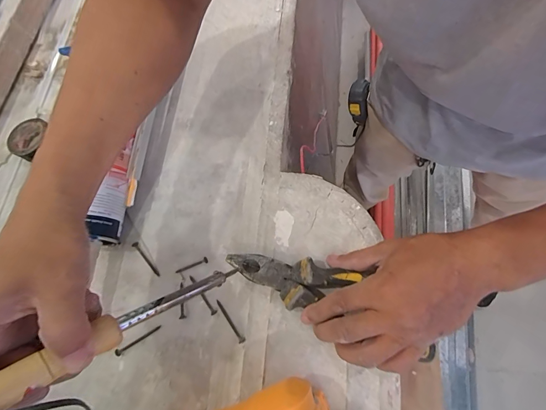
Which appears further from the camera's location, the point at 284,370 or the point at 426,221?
the point at 426,221

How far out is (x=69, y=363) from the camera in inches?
7.82

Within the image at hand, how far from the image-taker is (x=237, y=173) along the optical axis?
0.363 meters

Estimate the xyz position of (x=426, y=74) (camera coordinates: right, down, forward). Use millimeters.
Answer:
(171, -145, 329)

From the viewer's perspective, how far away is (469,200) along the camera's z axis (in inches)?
38.95

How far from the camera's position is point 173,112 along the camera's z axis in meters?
0.409

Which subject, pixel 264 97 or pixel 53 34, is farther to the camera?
pixel 53 34

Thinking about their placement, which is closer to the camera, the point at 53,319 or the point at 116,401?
the point at 53,319

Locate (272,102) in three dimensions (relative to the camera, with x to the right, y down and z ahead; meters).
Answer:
(0.001, -0.125, 0.382)

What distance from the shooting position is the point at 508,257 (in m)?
0.207

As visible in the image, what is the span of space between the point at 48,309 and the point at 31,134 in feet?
1.117

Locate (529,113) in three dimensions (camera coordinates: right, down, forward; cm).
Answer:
(24.9, -8.9, 27.5)

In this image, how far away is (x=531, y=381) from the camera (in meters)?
1.063

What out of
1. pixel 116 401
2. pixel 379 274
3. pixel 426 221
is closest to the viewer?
pixel 379 274

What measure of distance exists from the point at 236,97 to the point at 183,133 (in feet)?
0.258

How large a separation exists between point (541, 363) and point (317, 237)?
1351 millimetres

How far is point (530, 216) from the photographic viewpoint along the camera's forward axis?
0.210 meters

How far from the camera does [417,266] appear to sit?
222mm

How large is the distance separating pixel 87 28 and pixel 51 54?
31.3cm

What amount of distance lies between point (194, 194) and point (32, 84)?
1.063 feet

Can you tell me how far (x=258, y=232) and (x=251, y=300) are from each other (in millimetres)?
69

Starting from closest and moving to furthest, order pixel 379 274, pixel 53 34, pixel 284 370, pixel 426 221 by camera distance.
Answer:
pixel 379 274 < pixel 284 370 < pixel 53 34 < pixel 426 221

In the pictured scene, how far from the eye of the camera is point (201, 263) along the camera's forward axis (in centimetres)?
33.7
